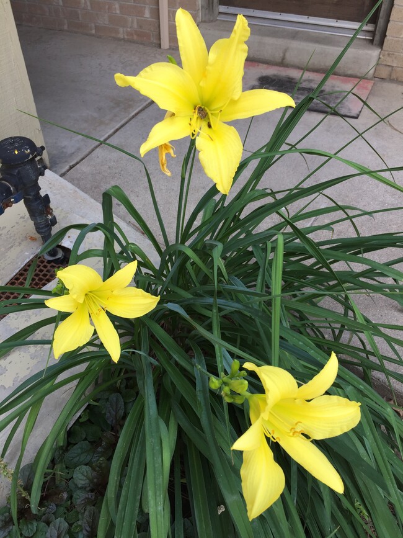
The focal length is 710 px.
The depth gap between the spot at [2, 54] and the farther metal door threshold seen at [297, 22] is 4.9 feet.
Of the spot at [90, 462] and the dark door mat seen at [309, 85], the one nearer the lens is the spot at [90, 462].
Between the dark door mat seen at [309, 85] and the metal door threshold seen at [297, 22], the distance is 1.7 feet.
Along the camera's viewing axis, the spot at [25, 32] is 14.7 feet out.
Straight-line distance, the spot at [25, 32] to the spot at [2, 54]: 6.8 feet.
